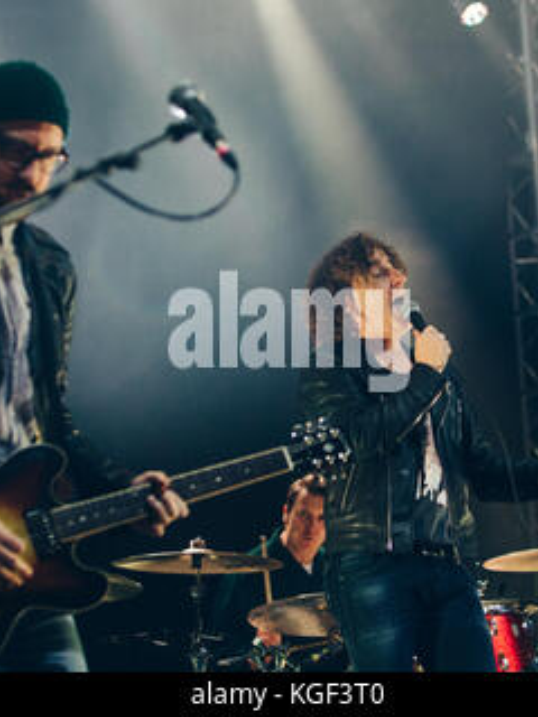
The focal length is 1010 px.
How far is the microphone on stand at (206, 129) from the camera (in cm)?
246.3
